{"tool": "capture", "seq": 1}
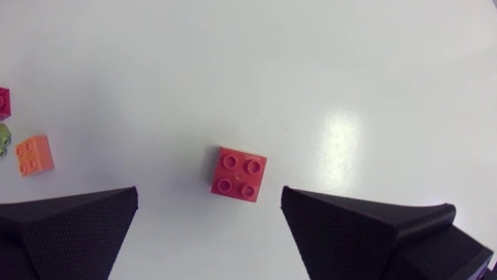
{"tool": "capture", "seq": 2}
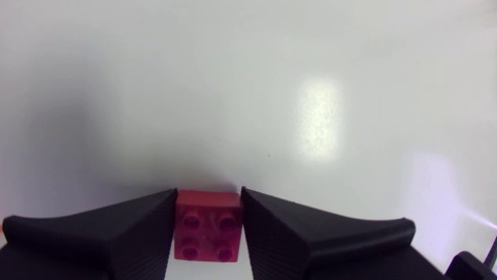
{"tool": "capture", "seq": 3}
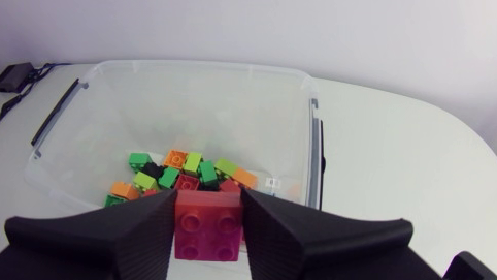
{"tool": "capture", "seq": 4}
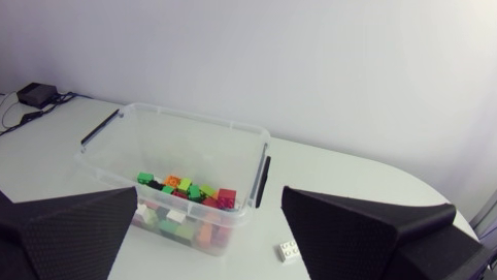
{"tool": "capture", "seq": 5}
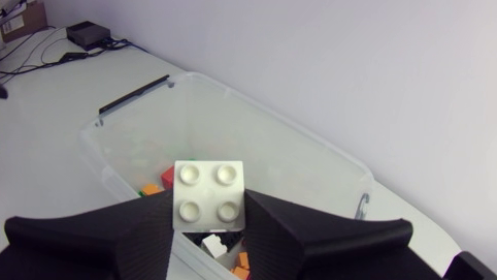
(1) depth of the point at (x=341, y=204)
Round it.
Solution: Relative to the camera, the point at (x=341, y=204) sits at a depth of 10 in.
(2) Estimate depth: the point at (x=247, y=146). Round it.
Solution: The distance from the camera to the point at (x=247, y=146) is 12 in.
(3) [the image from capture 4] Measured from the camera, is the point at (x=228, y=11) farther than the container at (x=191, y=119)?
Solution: yep
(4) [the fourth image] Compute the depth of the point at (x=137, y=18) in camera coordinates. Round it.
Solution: The point at (x=137, y=18) appears at a camera distance of 22 in.
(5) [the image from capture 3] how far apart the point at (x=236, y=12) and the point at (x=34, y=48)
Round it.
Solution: Straight-line distance, the point at (x=236, y=12) to the point at (x=34, y=48): 30 in.
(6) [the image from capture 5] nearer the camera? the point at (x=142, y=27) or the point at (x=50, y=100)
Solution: From the camera's viewpoint, the closer of the point at (x=142, y=27) and the point at (x=50, y=100) is the point at (x=50, y=100).
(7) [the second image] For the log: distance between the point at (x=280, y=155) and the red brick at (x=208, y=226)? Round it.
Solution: The Euclidean distance from the point at (x=280, y=155) to the red brick at (x=208, y=226) measures 2 in.
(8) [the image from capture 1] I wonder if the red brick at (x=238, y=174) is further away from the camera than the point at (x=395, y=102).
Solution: nope
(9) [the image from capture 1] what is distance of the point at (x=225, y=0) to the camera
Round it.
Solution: The distance between the lens and the point at (x=225, y=0) is 7 in.
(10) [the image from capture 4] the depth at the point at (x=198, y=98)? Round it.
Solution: The camera sees the point at (x=198, y=98) at a depth of 27 in.
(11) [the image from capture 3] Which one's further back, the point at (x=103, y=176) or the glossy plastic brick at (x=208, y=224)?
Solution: Comparing how far the point at (x=103, y=176) and the glossy plastic brick at (x=208, y=224) are from the camera, the farther is the point at (x=103, y=176).
